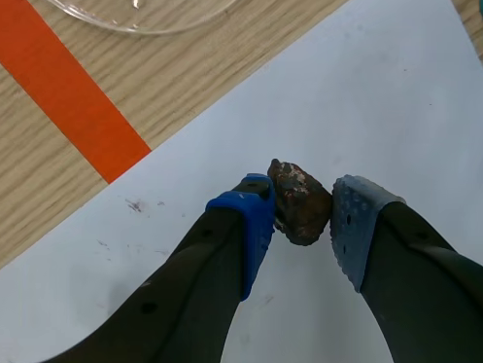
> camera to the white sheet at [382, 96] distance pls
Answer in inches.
approximately 6 inches
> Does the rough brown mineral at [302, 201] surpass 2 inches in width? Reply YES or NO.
NO
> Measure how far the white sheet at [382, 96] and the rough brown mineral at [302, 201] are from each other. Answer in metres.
approximately 0.05 metres
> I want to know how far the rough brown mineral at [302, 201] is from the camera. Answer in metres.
approximately 0.14 metres
